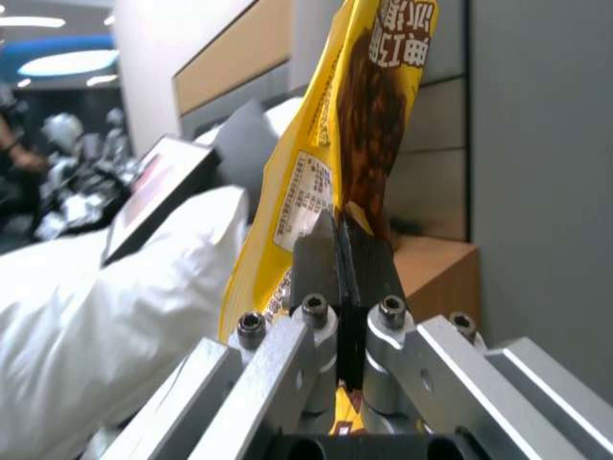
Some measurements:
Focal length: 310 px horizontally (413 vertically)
[INFO] straight-line distance the yellow wrapper seen at (331, 159) to the spot at pixel (435, 365): 81 mm
[INFO] straight-line distance the spot at pixel (255, 301) to the spot at pixel (187, 224): 626 mm
[INFO] straight-line distance the spot at pixel (514, 188) to the spot at pixel (296, 383): 703 mm
[INFO] straight-line distance the spot at pixel (431, 402) to the spot at pixel (375, 415): 27 mm
